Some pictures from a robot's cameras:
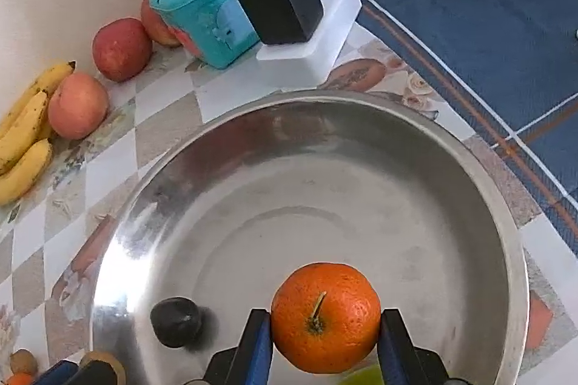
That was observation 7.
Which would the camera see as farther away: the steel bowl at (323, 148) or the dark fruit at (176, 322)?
My answer is the steel bowl.
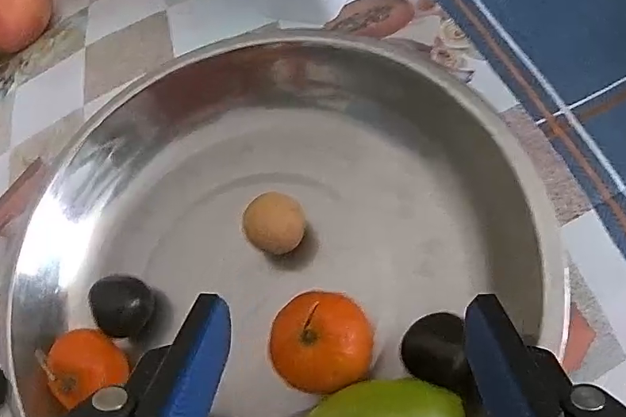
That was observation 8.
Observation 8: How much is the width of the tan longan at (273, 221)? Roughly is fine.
The tan longan at (273, 221): about 3 cm.
